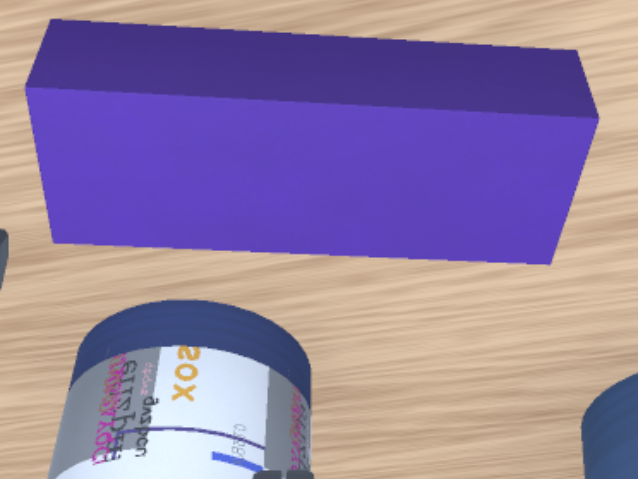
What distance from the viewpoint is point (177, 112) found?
0.574 ft

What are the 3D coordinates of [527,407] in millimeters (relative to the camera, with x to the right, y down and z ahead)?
(62, 50, 285)

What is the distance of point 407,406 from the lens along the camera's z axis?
28.4cm

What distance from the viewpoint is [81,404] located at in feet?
0.782

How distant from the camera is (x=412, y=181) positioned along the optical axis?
0.614 feet

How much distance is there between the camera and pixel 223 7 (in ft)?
0.607

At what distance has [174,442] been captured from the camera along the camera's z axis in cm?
22.0

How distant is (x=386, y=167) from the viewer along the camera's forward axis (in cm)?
18.5

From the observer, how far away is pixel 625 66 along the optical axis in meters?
0.194

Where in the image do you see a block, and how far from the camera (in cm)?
(307,143), 18.0 cm

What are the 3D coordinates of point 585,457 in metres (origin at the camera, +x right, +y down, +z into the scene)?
(0.078, 0.063, 0.279)
